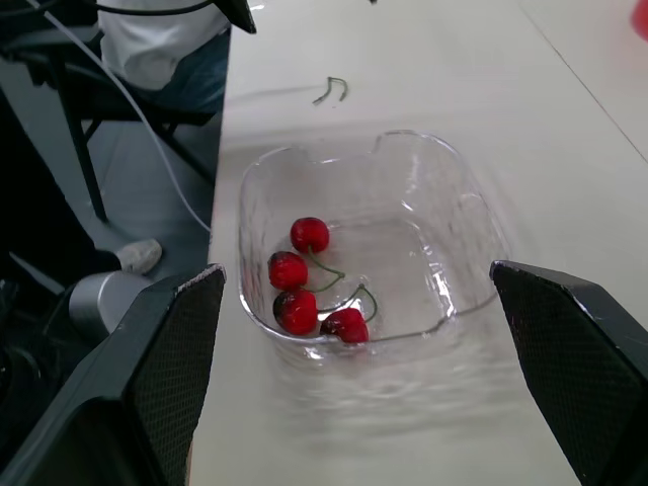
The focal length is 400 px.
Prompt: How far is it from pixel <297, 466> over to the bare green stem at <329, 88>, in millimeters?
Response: Roughly 378 mm.

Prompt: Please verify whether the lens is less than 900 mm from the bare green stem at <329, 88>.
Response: yes

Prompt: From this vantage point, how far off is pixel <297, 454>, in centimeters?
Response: That's 23.4 cm.

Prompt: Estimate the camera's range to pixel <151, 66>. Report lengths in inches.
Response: Close to 35.3 in.

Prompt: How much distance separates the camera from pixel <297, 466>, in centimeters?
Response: It's roughly 23.0 cm from the lens.

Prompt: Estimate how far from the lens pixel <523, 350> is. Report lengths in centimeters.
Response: Maybe 9.0 cm.

